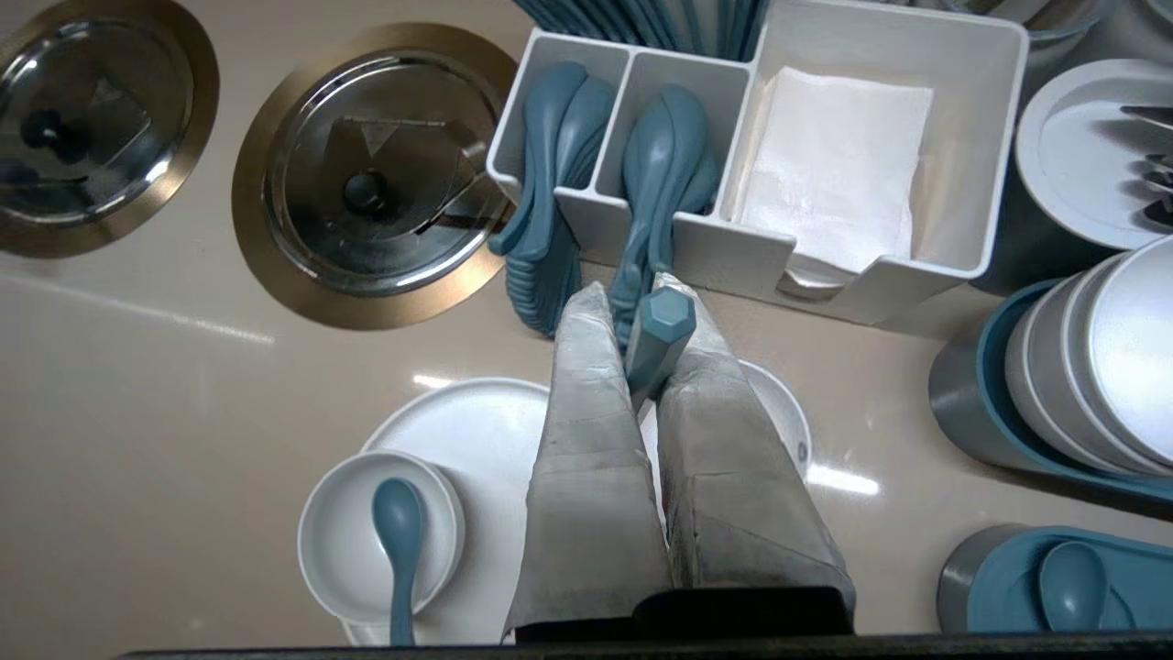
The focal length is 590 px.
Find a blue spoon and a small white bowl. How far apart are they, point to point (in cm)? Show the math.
Blue spoon: at (397, 507), depth ≈ 43.6 cm
Small white bowl: at (344, 562), depth ≈ 43.3 cm
Offset in the image plane ≈ 5.5 cm
Depth offset = 43.6 - 43.3 = 0.3 cm
Straight-line distance = √(offset in the image plane² + depth offset²) = √(5.5² + 0.3²) = 5.5 cm
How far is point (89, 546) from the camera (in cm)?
50.2
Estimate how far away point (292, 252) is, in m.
0.525
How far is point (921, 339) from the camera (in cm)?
43.8
